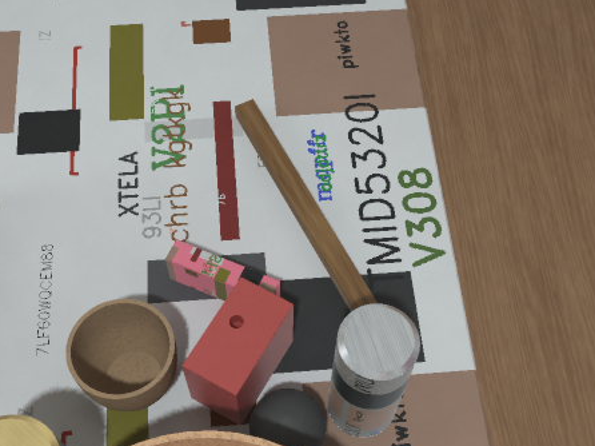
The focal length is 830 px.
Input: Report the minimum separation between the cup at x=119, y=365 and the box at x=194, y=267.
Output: roughly 5.2 centimeters
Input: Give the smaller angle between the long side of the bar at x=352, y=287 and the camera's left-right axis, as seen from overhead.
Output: roughly 63 deg
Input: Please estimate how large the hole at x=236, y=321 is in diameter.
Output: roughly 1.1 centimeters
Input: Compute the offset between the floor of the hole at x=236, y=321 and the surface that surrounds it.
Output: roughly 1.2 centimeters
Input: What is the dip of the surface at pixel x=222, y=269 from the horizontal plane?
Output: roughly 0 deg
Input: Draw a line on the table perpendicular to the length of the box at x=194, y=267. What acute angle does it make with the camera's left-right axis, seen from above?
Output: roughly 68 deg
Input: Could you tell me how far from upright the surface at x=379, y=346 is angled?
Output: roughly 90 deg
